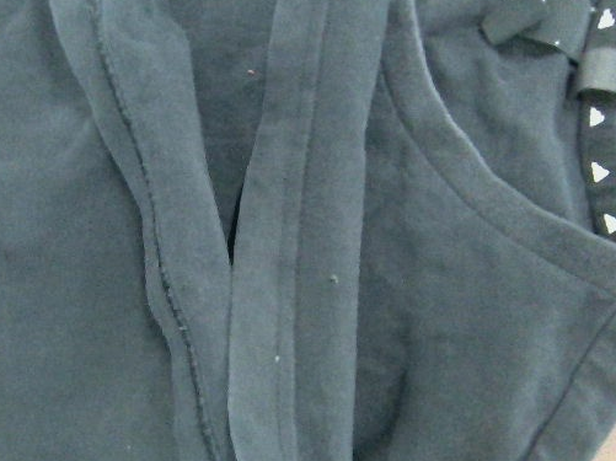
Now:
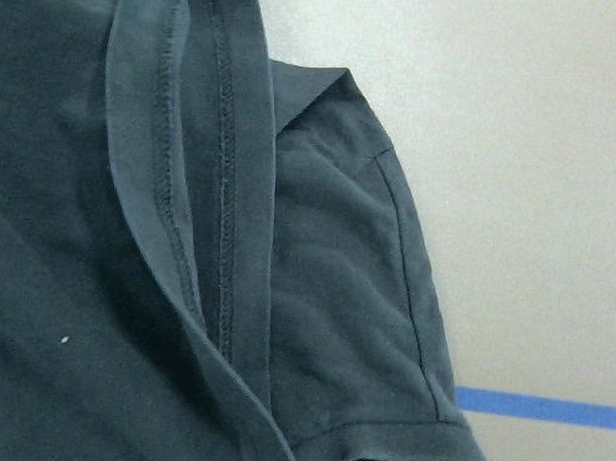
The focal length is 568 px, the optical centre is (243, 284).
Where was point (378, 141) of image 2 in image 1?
out of view
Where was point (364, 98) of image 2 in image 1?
out of view
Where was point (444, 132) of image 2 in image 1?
out of view
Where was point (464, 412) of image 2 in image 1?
out of view
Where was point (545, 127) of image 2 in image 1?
out of view
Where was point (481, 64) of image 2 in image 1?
out of view
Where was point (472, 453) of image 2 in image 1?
out of view
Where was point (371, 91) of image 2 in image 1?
out of view
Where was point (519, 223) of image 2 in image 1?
out of view
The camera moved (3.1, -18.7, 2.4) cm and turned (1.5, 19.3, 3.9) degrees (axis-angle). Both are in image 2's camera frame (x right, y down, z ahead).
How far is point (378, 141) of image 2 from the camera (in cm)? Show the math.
Match in image 1: out of view, so can't triangulate
Estimated depth: about 24.2 cm
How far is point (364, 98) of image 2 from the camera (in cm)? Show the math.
Match in image 1: out of view, so can't triangulate
Estimated depth: about 24.9 cm
